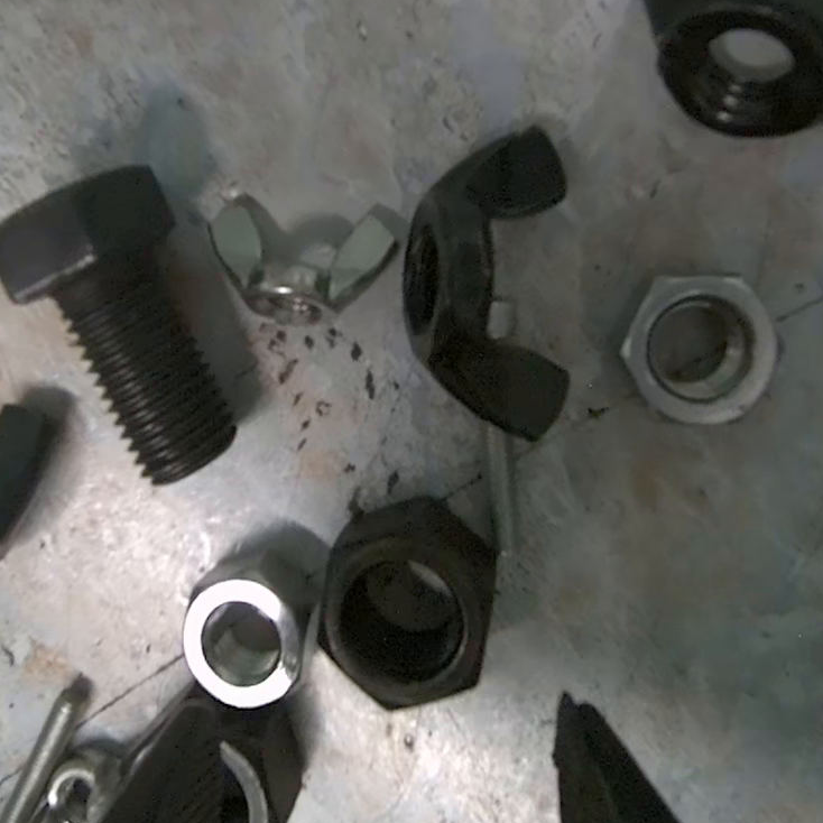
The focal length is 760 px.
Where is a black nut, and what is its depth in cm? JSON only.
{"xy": [413, 571], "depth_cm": 11.2}
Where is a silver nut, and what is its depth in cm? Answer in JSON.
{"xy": [697, 351], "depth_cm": 10.7}
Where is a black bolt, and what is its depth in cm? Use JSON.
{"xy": [70, 249], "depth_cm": 9.6}
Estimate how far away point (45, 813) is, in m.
0.13
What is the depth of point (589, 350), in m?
0.11
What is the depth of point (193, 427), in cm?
10.8
